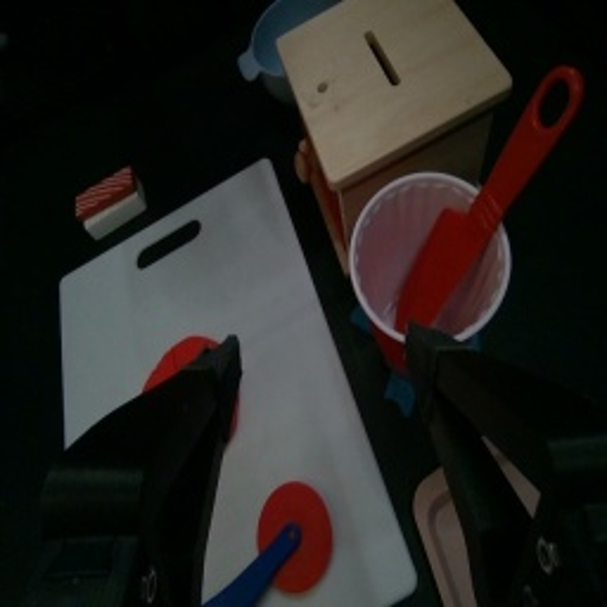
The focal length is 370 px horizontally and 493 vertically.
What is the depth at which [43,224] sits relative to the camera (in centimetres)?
54.0

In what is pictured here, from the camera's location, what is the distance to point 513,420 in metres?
0.08

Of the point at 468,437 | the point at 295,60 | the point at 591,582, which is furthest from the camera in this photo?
the point at 295,60

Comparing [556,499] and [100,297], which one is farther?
[100,297]

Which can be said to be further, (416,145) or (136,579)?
(416,145)

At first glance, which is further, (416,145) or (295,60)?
(295,60)

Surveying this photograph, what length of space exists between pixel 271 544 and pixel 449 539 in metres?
0.14

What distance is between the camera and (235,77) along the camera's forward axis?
59.6 centimetres

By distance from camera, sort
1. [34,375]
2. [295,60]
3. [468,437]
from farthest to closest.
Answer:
[34,375] → [295,60] → [468,437]

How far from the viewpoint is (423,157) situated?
306mm

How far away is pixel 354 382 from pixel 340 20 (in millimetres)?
265

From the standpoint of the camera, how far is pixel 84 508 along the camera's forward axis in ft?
0.23

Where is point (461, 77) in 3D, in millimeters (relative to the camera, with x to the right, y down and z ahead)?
(125, -135, 296)

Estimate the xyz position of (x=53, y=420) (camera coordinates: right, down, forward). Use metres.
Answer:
(-0.274, 0.097, 0.401)

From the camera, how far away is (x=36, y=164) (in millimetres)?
608

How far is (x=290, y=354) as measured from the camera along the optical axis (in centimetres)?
37.9

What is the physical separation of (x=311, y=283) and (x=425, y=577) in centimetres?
22.9

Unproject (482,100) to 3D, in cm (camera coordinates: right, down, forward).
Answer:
(13.5, -11.5, 28.2)

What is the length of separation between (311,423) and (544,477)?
28.1cm

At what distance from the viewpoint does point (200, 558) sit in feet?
0.34

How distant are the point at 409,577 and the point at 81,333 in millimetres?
402

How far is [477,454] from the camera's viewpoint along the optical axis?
0.371ft

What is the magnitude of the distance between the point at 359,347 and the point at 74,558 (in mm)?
312
